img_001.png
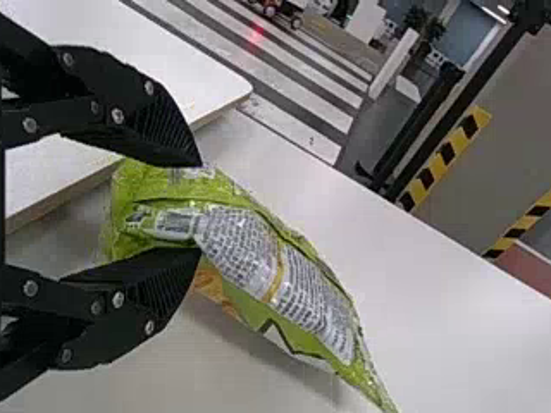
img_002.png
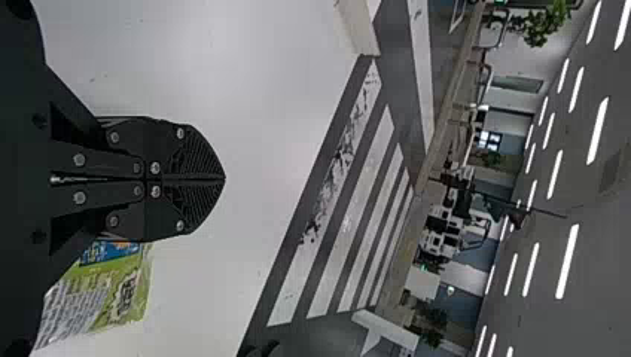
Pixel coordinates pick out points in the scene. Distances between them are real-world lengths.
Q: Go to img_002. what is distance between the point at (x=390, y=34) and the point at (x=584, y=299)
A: about 4294 millimetres
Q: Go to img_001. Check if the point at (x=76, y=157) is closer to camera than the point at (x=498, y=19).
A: yes
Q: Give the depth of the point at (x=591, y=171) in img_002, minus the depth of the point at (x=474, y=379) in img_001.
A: 4952 millimetres
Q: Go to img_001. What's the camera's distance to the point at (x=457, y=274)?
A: about 514 millimetres
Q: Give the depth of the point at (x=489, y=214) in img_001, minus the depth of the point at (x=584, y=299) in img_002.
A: -2162 millimetres
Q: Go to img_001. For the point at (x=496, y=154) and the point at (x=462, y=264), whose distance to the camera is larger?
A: the point at (x=496, y=154)
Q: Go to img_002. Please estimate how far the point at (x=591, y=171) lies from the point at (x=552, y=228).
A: about 1744 millimetres
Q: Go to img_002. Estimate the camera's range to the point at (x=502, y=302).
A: about 9280 millimetres
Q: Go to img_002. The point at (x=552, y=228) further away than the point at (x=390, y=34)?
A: yes
